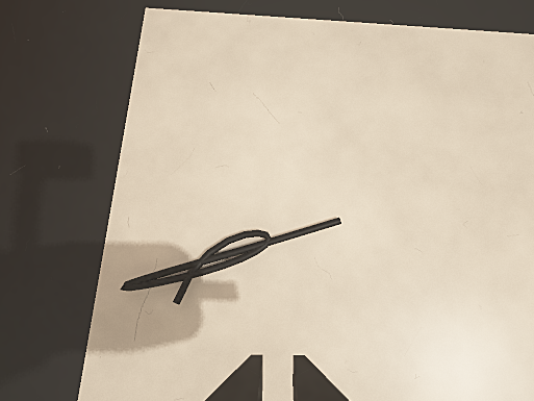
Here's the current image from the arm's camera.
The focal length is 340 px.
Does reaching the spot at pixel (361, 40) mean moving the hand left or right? Right
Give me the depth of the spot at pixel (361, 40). ~276 mm
